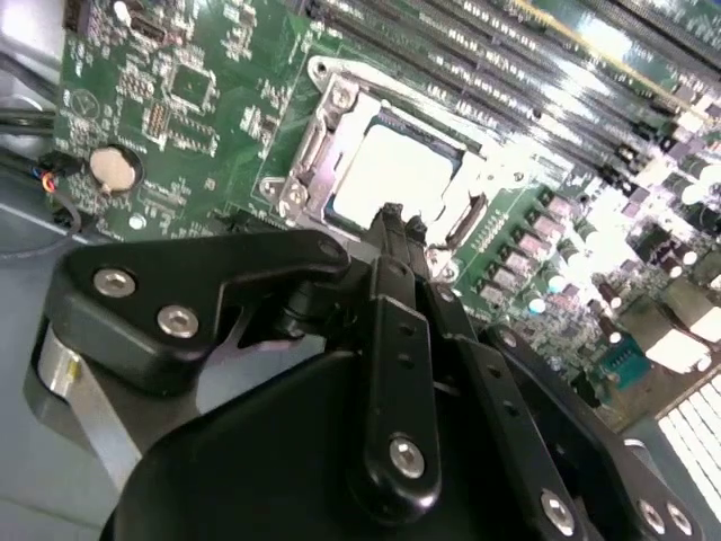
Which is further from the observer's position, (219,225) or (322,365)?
(219,225)

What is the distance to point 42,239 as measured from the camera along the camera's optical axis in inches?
8.06

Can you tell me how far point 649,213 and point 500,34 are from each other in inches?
4.12

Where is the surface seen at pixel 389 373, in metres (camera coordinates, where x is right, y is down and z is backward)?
(0.005, 0.018, -0.076)

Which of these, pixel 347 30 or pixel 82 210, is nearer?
pixel 347 30

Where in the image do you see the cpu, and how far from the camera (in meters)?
(389, 169), 0.187 meters

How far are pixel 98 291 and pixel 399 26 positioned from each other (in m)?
0.144

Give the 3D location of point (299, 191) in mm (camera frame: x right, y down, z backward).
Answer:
(-26, -34, -196)

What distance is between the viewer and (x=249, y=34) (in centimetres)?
17.1

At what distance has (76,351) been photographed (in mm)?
70

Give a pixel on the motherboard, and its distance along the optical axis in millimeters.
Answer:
(181, 91), 184 millimeters

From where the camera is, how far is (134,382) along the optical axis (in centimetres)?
6.9

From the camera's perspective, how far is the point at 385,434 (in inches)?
2.50

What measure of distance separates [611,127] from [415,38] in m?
0.086

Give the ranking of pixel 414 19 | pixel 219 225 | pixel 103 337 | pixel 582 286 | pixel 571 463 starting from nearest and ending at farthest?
pixel 103 337
pixel 571 463
pixel 414 19
pixel 219 225
pixel 582 286

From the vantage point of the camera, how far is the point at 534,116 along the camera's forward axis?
178 millimetres

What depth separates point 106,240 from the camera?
22.3 centimetres

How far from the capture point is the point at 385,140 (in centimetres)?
18.1

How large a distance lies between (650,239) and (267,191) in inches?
6.90
